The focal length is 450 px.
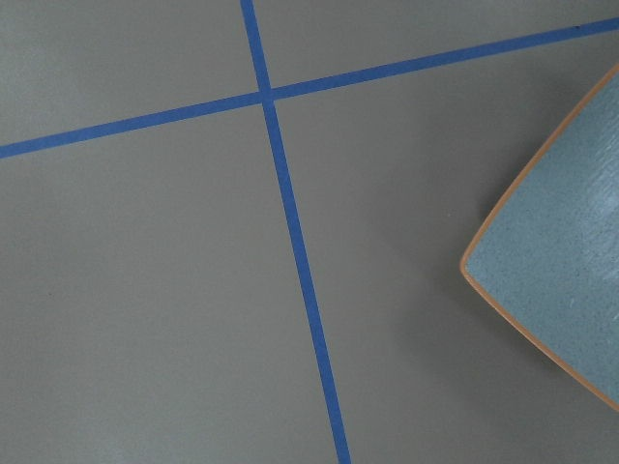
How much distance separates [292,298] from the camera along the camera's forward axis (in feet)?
1.217

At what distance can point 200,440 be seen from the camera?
0.370 m

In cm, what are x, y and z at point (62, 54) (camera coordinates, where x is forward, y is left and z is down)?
(37.0, 20.5, -14.9)

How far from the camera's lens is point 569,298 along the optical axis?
324mm

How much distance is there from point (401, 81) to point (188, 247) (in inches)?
8.83

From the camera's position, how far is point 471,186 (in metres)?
0.373

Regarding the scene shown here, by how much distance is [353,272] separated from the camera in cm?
37.2

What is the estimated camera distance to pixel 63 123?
0.370m

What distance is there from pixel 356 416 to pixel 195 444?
0.441ft

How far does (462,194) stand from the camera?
0.373 meters

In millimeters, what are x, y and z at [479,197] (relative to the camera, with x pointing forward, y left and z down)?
(373, -141, -30)

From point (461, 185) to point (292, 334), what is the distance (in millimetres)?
187

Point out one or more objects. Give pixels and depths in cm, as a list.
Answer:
- plate (561, 262): 32.6 cm

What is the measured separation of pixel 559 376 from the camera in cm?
37.2

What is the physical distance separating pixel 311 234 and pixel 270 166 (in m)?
0.066
